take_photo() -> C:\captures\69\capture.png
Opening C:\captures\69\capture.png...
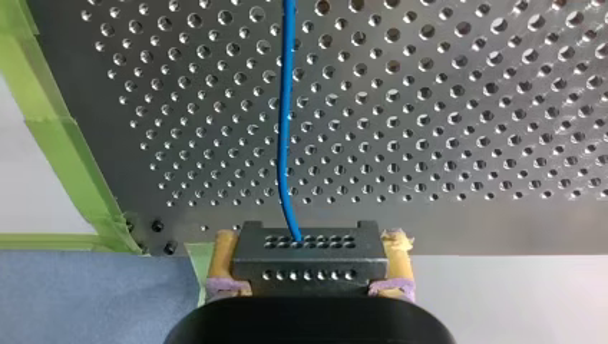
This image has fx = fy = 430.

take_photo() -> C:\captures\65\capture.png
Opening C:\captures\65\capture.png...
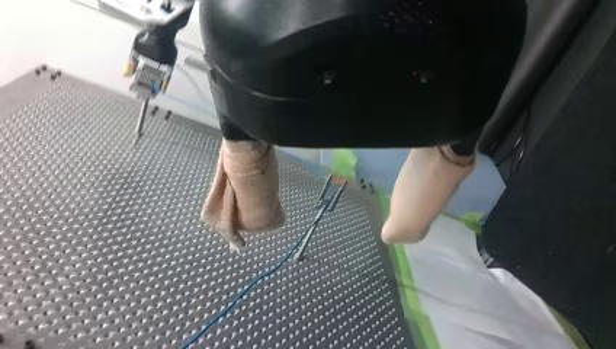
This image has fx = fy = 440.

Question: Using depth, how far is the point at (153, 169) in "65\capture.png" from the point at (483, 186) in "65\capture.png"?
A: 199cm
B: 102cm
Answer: B

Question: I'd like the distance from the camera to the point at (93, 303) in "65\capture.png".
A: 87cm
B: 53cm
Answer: B

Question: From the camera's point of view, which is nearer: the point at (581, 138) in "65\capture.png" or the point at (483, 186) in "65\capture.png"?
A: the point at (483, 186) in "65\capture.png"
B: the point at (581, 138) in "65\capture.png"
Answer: B

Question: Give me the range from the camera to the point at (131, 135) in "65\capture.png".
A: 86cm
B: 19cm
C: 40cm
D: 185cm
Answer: A

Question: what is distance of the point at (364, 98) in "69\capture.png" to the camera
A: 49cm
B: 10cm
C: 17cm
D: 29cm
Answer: D

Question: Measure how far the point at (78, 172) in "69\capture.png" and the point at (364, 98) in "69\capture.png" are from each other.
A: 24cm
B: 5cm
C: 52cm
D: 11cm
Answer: A

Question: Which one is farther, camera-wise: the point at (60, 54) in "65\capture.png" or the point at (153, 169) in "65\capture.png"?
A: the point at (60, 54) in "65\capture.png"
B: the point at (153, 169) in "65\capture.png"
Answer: A

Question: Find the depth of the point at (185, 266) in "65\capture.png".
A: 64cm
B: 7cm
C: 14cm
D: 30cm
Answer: A

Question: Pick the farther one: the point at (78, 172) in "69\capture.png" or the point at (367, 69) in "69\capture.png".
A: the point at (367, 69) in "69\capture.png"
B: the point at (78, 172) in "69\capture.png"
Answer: B

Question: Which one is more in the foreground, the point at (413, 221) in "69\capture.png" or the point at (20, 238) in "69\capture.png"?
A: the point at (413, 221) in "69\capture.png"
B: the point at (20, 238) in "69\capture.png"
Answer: A

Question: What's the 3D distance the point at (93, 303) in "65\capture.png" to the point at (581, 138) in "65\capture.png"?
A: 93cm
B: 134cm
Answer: A

